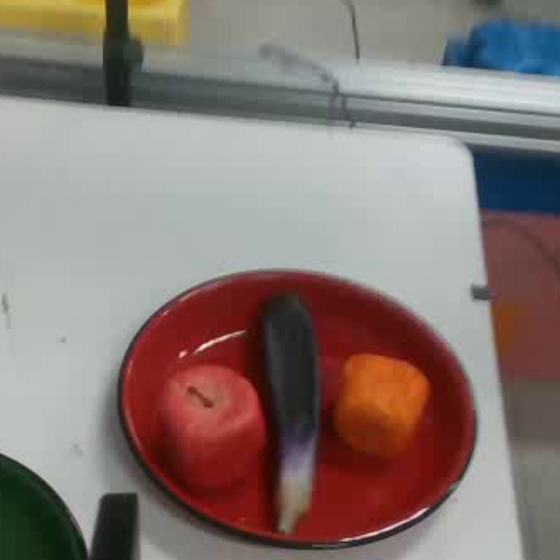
Could you work out the distance between the red apple located at (211, 427) and the orange carrot chunk located at (380, 403) in millimeters?
Answer:
114 mm
What's the distance from my viewpoint to the red apple in millimeters?
Answer:
631 mm
From this vantage point, how far off is the red plate in millimeters?
Answer:
674 mm
Can you tell how far the orange carrot chunk is from the camera in millimeters?
Answer:
660 mm
What does the orange carrot chunk measure across in millimeters?
Answer:
57 mm
the depth at the purple eggplant in millimeters?
Answer:
690 mm
